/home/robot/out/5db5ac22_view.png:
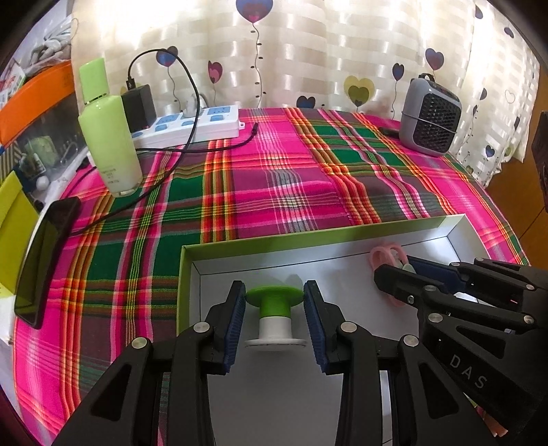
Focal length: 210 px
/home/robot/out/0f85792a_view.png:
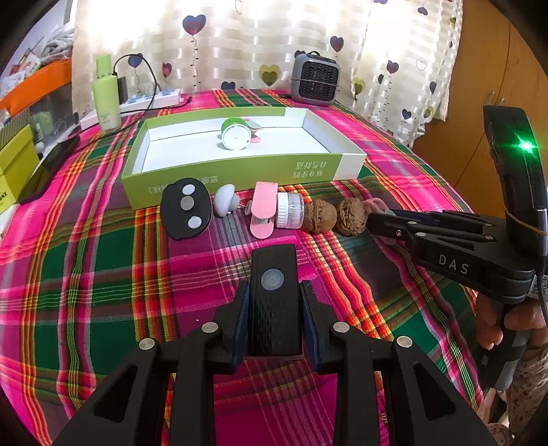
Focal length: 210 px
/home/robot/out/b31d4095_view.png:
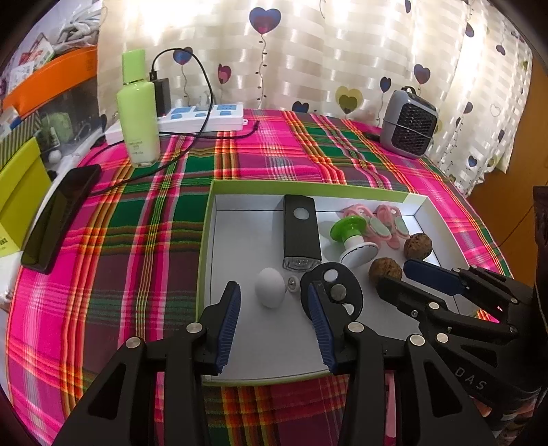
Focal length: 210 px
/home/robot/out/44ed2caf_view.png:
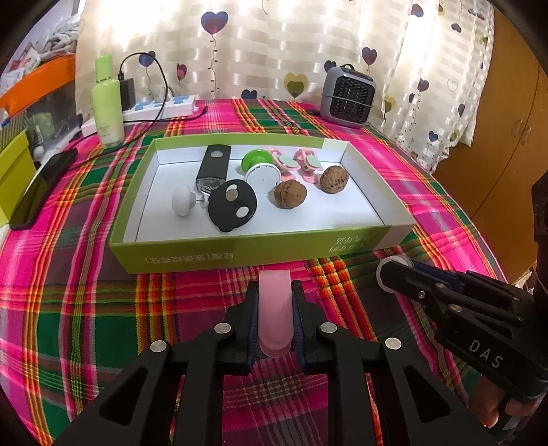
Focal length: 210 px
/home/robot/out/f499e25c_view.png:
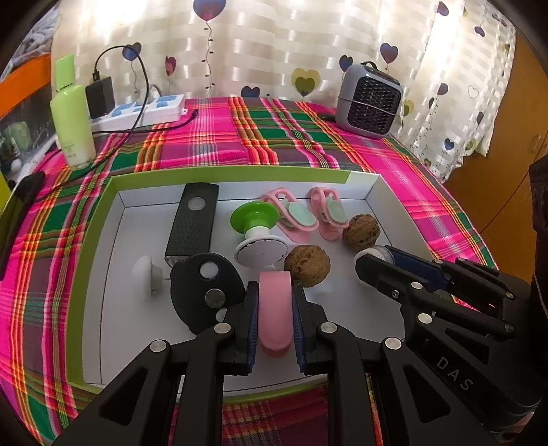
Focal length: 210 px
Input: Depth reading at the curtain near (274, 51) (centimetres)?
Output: 32.5
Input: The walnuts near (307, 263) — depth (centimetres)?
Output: 12.2
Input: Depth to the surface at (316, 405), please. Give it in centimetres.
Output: 9.0
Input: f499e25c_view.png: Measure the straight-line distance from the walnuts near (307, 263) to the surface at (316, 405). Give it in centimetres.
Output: 8.7
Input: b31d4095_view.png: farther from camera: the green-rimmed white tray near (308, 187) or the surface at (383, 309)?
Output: green-rimmed white tray near (308, 187)
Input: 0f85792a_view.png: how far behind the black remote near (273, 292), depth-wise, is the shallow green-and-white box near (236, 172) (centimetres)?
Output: 6.2
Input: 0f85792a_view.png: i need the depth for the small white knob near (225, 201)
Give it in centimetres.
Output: 14.9
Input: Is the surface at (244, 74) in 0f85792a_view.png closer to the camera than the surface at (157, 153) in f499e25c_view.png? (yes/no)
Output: no
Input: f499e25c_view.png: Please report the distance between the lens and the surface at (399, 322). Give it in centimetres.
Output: 12.9
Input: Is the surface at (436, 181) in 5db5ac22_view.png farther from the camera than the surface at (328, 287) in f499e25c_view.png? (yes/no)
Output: yes
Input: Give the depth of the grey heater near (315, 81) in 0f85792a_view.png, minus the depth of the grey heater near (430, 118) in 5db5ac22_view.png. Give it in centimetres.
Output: 16.3
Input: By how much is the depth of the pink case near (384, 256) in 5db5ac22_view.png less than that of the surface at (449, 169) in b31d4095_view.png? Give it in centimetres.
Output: 50.9
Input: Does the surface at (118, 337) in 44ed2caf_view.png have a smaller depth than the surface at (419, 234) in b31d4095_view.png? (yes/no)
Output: yes
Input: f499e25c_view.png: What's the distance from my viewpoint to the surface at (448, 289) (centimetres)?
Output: 10.2
